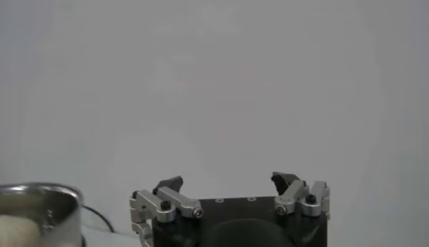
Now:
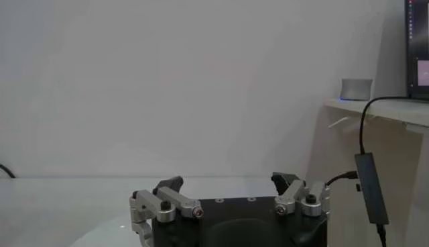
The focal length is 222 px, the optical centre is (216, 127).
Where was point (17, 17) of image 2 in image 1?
[131, 87]
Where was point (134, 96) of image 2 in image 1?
[230, 164]
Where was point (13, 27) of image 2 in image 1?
[127, 95]
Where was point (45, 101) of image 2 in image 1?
[145, 163]
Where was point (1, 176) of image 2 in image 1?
[104, 228]
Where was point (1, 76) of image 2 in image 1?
[114, 138]
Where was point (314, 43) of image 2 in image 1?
out of view
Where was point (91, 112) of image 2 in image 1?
[185, 177]
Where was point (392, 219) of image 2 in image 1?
out of view
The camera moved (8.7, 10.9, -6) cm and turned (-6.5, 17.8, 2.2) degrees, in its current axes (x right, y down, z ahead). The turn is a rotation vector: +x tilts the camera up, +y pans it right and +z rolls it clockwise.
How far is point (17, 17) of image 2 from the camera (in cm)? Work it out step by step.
Same point in image 1: (131, 87)
Lens distortion: small
With the camera's turn undone = (131, 87) rotated by (6.5, -17.8, -2.2) degrees = (31, 55)
Disparity in y = 55 − 17 = 38 px
Pixels from centre = 55 − 127 = -72 px
Depth = (focal length × move down − pixels from centre × move ahead) / disparity = (222 × 10.9 − (-72) × (-6)) / 38 = (2419.8 − 432) / 38 = 1987.8 / 38 = 52.3 cm
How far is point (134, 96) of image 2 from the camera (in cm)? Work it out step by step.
Same point in image 1: (230, 164)
Lens distortion: small
With the camera's turn undone = (230, 164) rotated by (6.5, -17.8, -2.2) degrees = (161, 140)
Disparity in y = 140 − 96 = 44 px
Pixels from centre = 140 − 127 = 13 px
Depth = (focal length × move down − pixels from centre × move ahead) / disparity = (222 × 10.9 − 13 × (-6)) / 44 = (2419.8 − (-78)) / 44 = 2497.8 / 44 = 56.8 cm
